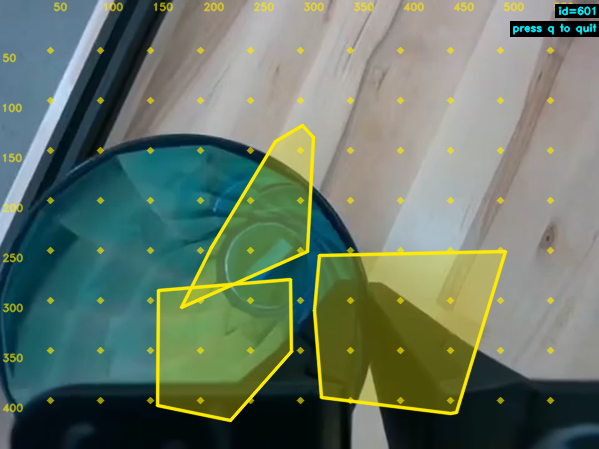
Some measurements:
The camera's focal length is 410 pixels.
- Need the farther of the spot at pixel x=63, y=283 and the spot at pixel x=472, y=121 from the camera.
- the spot at pixel x=472, y=121
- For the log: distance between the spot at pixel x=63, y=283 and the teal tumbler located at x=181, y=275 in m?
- 0.031 m
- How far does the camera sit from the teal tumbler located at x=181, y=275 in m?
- 0.125 m
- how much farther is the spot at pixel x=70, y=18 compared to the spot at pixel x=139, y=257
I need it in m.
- 1.033 m
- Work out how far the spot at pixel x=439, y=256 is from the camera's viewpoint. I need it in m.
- 0.244 m
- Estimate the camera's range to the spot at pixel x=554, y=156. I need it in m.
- 0.240 m
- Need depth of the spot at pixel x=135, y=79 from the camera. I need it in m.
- 0.263 m
